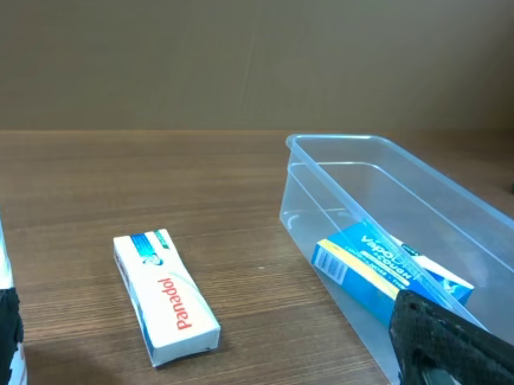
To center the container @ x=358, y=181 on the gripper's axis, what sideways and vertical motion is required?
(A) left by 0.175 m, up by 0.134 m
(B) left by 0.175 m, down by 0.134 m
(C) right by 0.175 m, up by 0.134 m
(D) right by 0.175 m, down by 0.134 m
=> D
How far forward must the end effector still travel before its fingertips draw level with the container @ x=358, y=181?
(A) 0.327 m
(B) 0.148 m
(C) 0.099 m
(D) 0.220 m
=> A
